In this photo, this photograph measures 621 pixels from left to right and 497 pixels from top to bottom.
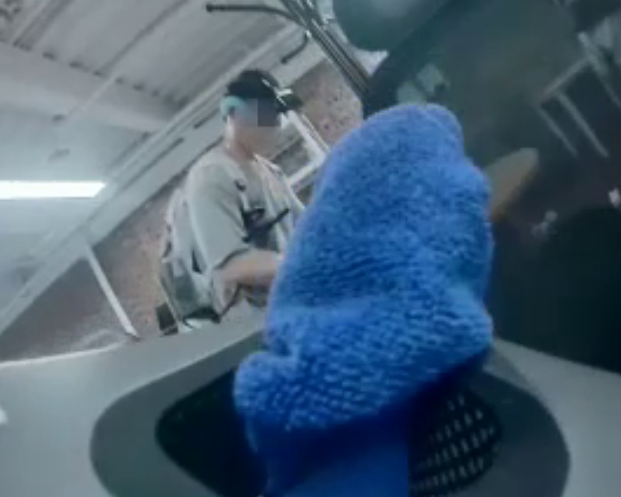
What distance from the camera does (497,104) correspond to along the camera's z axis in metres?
0.29

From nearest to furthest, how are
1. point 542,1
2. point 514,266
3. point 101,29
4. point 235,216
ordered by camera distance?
point 542,1, point 514,266, point 235,216, point 101,29

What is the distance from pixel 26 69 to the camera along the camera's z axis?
1720 millimetres

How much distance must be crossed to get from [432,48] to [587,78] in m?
0.17

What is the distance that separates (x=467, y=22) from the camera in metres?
0.28

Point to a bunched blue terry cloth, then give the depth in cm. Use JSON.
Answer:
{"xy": [376, 275], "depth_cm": 7.7}

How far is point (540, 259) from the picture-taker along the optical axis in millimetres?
296

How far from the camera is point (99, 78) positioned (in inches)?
94.27

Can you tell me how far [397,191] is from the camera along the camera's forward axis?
0.08 m

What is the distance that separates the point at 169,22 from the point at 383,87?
2.60 metres

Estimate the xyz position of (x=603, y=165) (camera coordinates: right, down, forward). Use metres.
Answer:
(0.236, -0.053, 0.228)

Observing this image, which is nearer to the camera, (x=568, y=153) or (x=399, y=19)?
(x=568, y=153)

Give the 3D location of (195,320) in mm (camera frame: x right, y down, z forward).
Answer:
(-367, 238, 1164)

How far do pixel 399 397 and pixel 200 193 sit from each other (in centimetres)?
97.4

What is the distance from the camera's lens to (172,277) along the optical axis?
1.13 metres

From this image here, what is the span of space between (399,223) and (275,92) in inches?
40.81

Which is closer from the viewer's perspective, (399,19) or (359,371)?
(359,371)

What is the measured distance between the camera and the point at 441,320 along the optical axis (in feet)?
0.23
